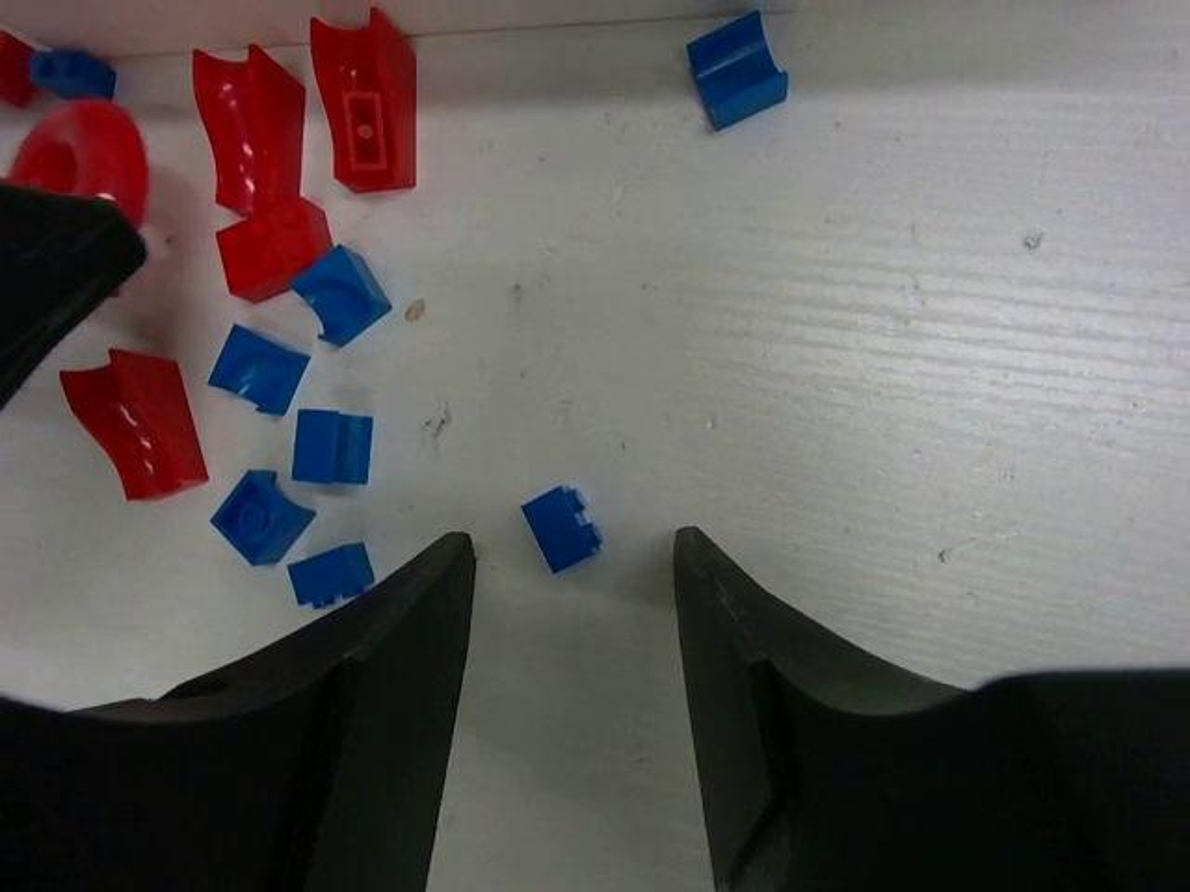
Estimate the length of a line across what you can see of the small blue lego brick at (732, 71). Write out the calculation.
Actual size ~ 1.6 cm
Opposite edges: (697, 88), (770, 55)
Size in the image = sqrt((770 - 697)**2 + (88 - 55)**2) = 80 px
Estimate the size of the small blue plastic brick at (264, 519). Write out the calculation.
Actual size ~ 1.8 cm
Opposite edges: (234, 489), (290, 546)
Size in the image = sqrt((290 - 234)**2 + (546 - 489)**2) = 80 px
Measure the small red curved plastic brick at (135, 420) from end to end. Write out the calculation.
Actual size ~ 3.5 cm
Opposite edges: (110, 350), (162, 495)
Size in the image = sqrt((162 - 110)**2 + (495 - 350)**2) = 154 px
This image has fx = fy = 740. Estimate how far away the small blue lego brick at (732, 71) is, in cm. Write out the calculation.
Depth = focal length * actual size / size in the image = 740 * 1.6 / 80 = 14.8 cm
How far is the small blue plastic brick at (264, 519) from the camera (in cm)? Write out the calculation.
Depth = focal length * actual size / size in the image = 740 * 1.8 / 80 = 16.6 cm
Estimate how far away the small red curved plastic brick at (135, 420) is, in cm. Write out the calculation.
Depth = focal length * actual size / size in the image = 740 * 3.5 / 154 = 16.8 cm
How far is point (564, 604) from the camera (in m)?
0.158
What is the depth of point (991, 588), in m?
0.140
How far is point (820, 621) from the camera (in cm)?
14.7
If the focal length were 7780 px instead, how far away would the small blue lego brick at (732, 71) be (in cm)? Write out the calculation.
Depth = focal length * actual size / size in the image = 7780 * 1.6 / 80 = 155.6 cm
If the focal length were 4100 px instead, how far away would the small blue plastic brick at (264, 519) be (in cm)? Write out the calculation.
Depth = focal length * actual size / size in the image = 4100 * 1.8 / 80 = 92.2 cm
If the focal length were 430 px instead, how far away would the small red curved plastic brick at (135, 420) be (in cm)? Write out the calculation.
Depth = focal length * actual size / size in the image = 430 * 3.5 / 154 = 9.8 cm
